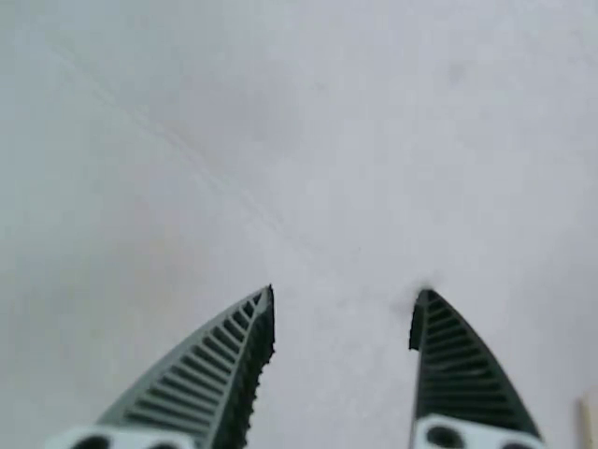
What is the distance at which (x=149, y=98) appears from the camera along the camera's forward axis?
0.878ft

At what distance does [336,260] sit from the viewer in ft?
0.821

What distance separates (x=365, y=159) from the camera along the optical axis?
0.851 feet

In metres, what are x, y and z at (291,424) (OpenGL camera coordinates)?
(-0.005, -0.111, -0.237)

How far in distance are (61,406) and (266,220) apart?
0.158 meters

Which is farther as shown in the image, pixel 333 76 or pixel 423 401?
pixel 333 76

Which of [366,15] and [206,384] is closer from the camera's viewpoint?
[206,384]

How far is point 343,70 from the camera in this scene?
0.881 ft

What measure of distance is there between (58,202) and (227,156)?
0.106 m

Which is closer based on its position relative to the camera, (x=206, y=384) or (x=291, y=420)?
(x=206, y=384)

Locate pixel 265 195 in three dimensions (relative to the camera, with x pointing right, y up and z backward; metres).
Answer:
(-0.020, 0.018, -0.257)

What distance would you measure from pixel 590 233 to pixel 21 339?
341 millimetres

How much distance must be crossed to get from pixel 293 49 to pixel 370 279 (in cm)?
15.3

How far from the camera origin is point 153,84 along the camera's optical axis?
26.9 centimetres

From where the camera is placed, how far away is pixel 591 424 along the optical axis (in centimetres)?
23.4

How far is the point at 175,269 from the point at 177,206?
3.8 centimetres

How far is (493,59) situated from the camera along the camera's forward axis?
0.879 feet

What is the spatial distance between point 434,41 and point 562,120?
0.303ft

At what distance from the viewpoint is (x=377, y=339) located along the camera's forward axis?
0.243 metres

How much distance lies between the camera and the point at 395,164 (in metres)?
0.259

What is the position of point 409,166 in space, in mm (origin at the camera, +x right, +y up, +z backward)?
(68, 36, -258)
